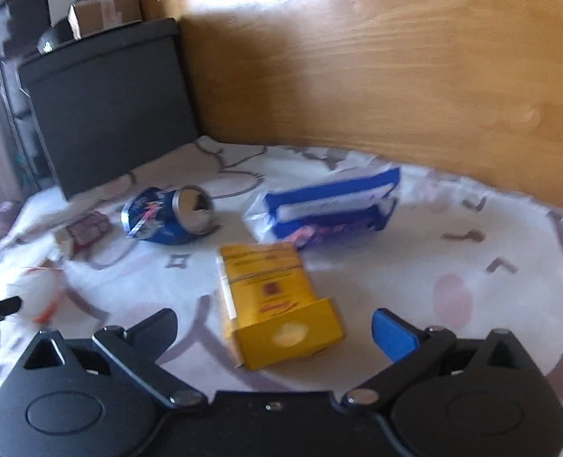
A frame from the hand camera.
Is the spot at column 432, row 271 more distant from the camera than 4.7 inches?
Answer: Yes.
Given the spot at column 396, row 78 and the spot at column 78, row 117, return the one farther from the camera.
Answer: The spot at column 78, row 117.
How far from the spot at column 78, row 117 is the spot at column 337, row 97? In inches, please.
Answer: 20.2 inches.
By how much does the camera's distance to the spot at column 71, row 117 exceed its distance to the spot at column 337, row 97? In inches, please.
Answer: 4.7 inches.
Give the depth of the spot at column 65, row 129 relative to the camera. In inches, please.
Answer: 18.9 inches.
